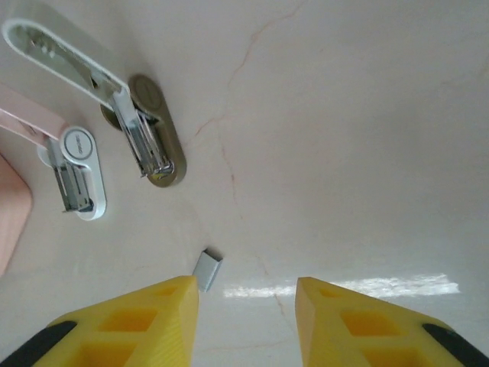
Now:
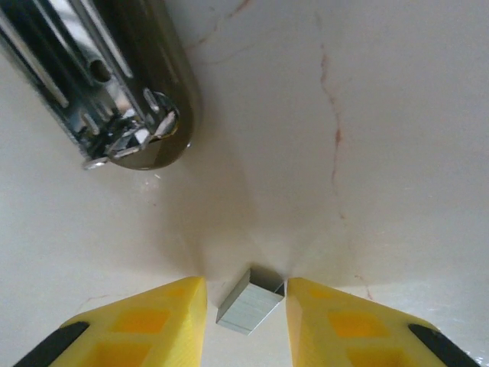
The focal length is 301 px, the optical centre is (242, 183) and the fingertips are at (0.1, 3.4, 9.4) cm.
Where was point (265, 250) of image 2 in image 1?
[213, 236]
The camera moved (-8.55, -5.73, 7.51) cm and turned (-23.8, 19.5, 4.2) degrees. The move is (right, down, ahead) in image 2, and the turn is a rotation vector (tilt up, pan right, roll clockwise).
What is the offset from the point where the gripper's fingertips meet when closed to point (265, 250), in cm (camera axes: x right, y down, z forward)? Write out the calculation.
Match in image 1: (213, 236)
Lens distortion: small
Corrected for the turn = (213, 236) rotated by (23.8, -19.5, -4.2) degrees = (99, 113)
Parallax in x = 99 − 265 = -166 px
Pixels from centre = 99 − 242 = -143 px
Depth = (focal length × move right − pixels from centre × move ahead) / parallax = (301 × (-8.55) − (-143) × 7.51) / (-166) = (-2573.55 − (-1073.93)) / (-166) = -1499.62 / (-166) = 9.0 cm
Right of the camera = (x − centre x) × depth / focal length = (265 − 242) × 9.0 / 301 = 0.7 cm
Down from the camera = (y − centre y) × depth / focal length = (250 − 183) × 9.0 / 301 = 2.0 cm
Offset = (right, down, depth) − fingertips = (0.7, 2.0, 9.0) − (0.1, 3.4, 9.4) = (0.6, -1.4, -0.4) cm
Would closing now pinch that exact spot? maybe
